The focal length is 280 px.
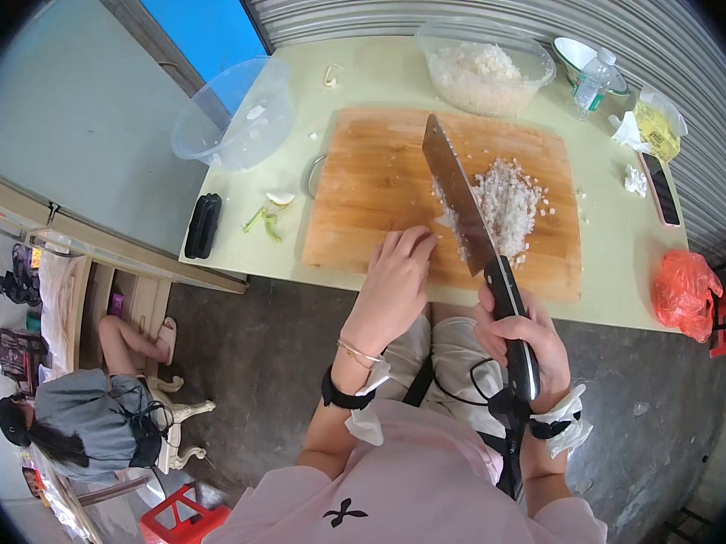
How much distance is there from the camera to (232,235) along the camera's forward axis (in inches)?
16.00

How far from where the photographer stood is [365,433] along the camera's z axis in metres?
0.265

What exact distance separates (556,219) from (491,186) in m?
0.106

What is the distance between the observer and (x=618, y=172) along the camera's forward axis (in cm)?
32.1

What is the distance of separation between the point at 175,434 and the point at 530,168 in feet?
4.556

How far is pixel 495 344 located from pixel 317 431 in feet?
0.727

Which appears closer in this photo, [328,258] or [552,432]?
[552,432]

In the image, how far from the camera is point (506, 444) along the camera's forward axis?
1.262ft

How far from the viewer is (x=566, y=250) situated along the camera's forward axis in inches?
11.88

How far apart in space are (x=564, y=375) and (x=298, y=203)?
40.0 cm

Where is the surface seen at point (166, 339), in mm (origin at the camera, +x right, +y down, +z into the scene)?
(-1041, 351, 1179)

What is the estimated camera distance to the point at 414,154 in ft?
1.197

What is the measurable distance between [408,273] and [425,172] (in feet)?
0.554

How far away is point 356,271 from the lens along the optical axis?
1.150 ft

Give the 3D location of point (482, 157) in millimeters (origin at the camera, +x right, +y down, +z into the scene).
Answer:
(170, -164, 348)

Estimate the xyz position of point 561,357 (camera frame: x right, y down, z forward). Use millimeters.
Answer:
(173, 74, 189)

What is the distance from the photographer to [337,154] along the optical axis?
38.5 centimetres

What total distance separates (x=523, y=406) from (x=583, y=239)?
0.823 feet

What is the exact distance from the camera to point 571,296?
0.291 meters
